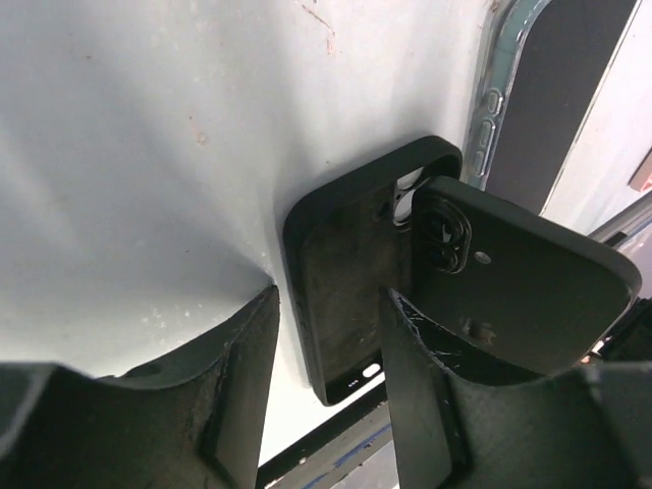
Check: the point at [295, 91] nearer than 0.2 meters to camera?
Yes.
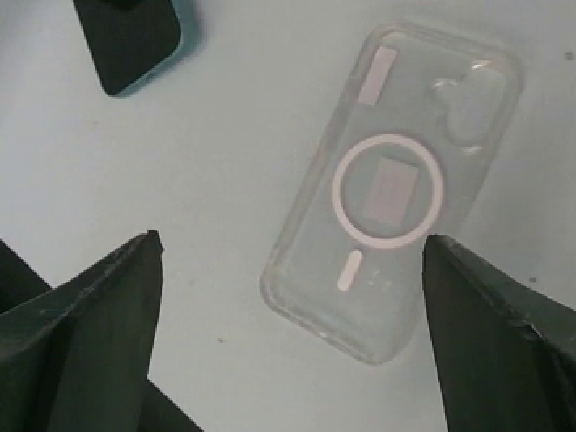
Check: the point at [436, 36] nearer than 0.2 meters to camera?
No.
